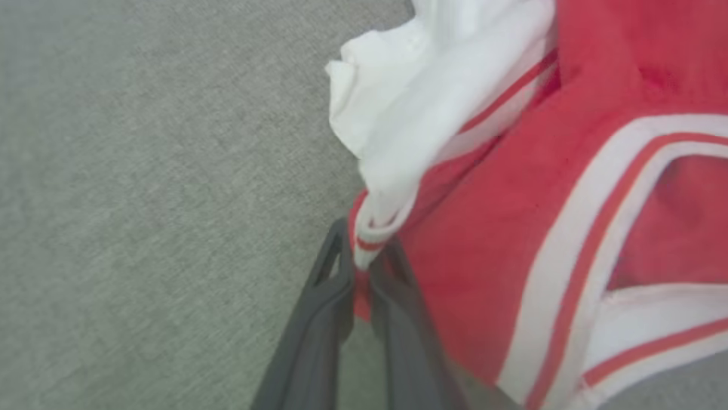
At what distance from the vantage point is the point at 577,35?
11.6 cm

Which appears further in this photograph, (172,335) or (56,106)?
(56,106)

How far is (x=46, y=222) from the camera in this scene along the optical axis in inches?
5.28

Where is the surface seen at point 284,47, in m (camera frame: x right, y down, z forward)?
(-0.033, -0.065, 0.153)

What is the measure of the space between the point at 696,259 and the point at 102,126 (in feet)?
0.710

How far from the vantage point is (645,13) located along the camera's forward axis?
0.395ft

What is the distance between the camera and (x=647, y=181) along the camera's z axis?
0.315ft

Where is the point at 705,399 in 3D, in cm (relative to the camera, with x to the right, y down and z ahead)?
(11.0, 6.3, 11.1)

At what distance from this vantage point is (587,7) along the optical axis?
0.120 meters

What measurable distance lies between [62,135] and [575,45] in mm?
193

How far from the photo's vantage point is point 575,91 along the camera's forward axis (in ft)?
0.355

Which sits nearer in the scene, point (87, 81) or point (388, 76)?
point (388, 76)

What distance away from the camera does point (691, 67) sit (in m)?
0.116

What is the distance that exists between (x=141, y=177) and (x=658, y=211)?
0.176 metres

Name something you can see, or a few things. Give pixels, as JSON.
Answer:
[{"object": "white sleeve", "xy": [422, 94]}]

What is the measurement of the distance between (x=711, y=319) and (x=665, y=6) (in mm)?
104

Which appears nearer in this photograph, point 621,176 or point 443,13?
point 621,176

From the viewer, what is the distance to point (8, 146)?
0.483ft
